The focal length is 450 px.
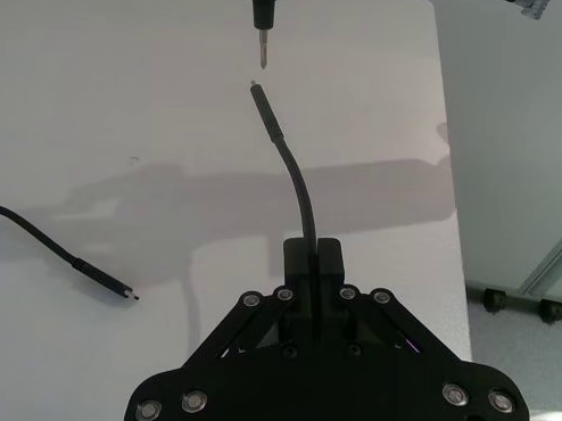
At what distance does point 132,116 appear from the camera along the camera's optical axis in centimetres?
36.3

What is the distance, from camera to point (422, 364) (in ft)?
0.374

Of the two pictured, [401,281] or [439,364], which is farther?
[401,281]

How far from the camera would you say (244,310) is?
14.6cm

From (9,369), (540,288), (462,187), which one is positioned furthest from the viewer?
(540,288)

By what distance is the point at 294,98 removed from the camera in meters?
0.397

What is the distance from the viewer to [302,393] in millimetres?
108

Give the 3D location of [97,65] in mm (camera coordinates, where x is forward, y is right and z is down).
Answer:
(412, -168, -133)

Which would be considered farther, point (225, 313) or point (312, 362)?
point (225, 313)

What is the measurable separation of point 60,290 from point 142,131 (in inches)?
5.78

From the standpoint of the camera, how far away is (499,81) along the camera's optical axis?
2.828ft

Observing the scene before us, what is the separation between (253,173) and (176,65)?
0.162 meters

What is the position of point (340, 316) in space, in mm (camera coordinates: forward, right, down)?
(145, 19, 34)

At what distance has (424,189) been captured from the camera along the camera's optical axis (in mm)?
333

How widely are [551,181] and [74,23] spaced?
3.374 feet

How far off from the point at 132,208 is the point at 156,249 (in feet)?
0.127

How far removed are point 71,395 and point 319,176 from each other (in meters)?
0.207

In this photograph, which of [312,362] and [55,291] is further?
[55,291]

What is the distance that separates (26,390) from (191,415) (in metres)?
0.151

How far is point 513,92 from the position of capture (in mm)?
876

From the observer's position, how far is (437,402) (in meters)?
0.103

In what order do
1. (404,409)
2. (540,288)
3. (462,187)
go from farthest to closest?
(540,288)
(462,187)
(404,409)

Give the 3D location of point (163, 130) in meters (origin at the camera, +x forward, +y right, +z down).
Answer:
(0.354, -0.092, -0.063)
